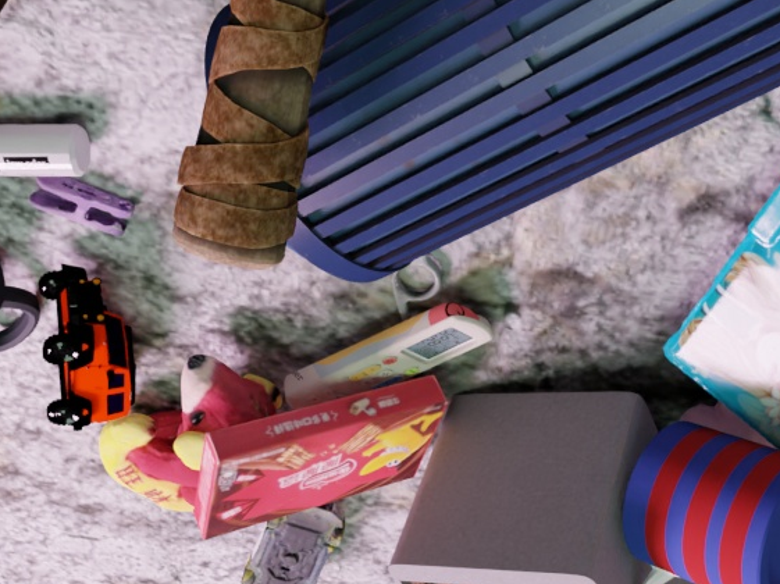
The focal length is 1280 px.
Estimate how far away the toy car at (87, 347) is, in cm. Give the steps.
Opposite edges: (71, 265), (83, 428)
Real size ≈ 8.9 cm
Size in the image = √((83 - 71)² + (428 - 265)²) = 163 px
Distance = focal length · real size / size in the image = 1280 · 8.9 / 163 = 69.9 cm
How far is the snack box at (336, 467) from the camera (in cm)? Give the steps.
Opposite edges: (197, 488), (442, 419)
Real size ≈ 14.0 cm
Size in the image = √((442 - 197)² + (488 - 419)²) = 255 px
Distance = focal length · real size / size in the image = 1280 · 14.0 / 255 = 70.3 cm
